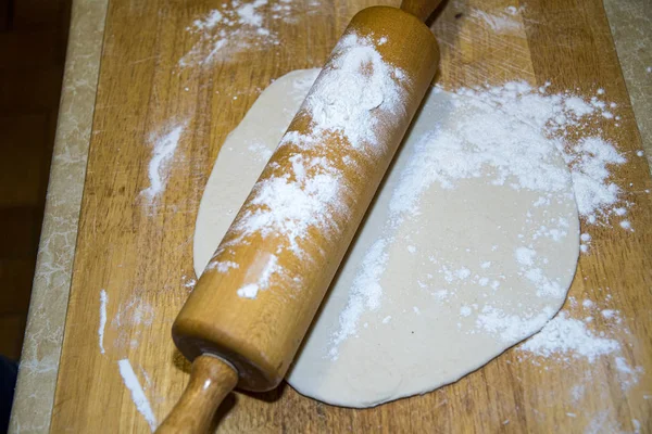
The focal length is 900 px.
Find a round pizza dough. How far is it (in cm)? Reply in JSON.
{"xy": [413, 255], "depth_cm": 65.5}
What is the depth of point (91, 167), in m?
0.72
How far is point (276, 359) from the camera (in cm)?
56.8
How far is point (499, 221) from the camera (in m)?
0.66
